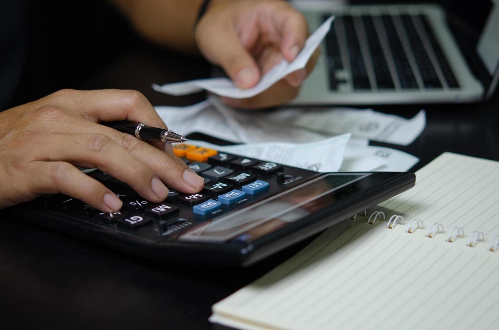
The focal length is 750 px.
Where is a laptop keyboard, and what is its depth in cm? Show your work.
Position in the image: (386, 54)
Edges: (326, 44), (448, 63)
Apparent span = √((448 - 326)² + (63 - 44)²) = 123 px
Actual span ≈ 9.6 cm
Distance from the camera = focal length · actual span / apparent span = 750 · 9.6 / 123 = 58.5 cm
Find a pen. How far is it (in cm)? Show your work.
Position in the image: (145, 131)
Edges: (100, 123), (186, 140)
Apparent span = √((186 - 100)² + (140 - 123)²) = 88 px
Actual span ≈ 4.4 cm
Distance from the camera = focal length · actual span / apparent span = 750 · 4.4 / 88 = 37.5 cm
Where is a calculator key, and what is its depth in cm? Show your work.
Position in the image: (134, 222)
Edges: (117, 223), (152, 220)
Apparent span = √((152 - 117)² + (223 - 220)²) = 35 px
Actual span ≈ 1.6 cm
Distance from the camera = focal length · actual span / apparent span = 750 · 1.6 / 35 = 34.3 cm
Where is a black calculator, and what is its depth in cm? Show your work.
Position in the image: (221, 209)
Edges: (15, 215), (413, 185)
Apparent span = √((413 - 15)² + (215 - 185)²) = 399 px
Actual span ≈ 18.6 cm
Distance from the camera = focal length · actual span / apparent span = 750 · 18.6 / 399 = 35.0 cm
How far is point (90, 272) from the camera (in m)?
0.341
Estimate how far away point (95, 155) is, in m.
0.362
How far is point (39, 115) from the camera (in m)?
0.380
